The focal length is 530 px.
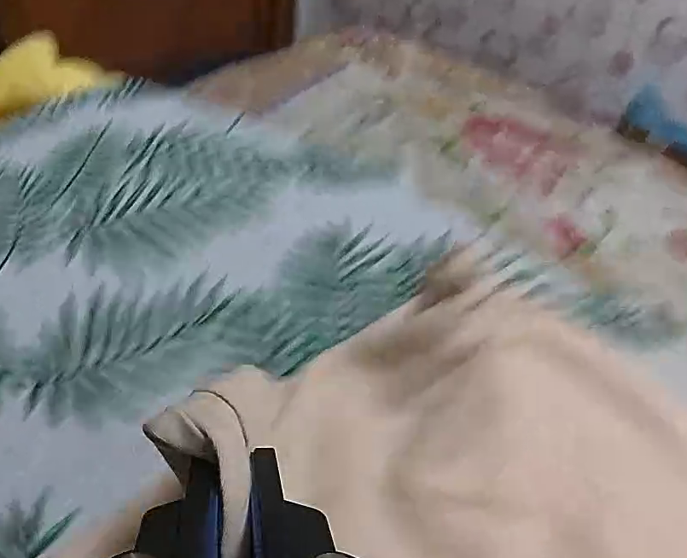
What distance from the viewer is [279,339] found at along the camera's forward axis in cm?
22.4

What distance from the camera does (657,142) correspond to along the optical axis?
1425 mm

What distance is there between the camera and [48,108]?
37.1cm

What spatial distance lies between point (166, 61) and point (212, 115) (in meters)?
0.813

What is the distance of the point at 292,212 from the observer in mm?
291

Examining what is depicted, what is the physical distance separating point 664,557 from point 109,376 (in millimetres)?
233

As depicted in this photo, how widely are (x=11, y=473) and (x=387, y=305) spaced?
0.175m

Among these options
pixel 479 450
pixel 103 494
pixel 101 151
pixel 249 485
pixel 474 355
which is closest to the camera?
pixel 249 485

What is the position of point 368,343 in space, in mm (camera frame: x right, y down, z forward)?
(10, 26, 216)

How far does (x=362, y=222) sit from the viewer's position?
11.50 inches

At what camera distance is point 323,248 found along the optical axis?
0.889ft

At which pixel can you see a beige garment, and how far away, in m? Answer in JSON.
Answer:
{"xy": [535, 474], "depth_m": 0.182}

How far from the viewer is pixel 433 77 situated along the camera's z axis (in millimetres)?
1232

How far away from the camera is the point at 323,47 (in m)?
1.229

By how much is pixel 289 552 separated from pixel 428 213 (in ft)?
0.812

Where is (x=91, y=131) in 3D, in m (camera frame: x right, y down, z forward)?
(-0.175, -0.110, 0.344)

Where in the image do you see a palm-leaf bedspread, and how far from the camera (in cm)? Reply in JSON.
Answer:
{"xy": [32, 346], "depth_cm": 20.1}

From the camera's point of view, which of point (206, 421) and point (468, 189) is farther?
point (468, 189)

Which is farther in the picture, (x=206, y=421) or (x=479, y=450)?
(x=479, y=450)
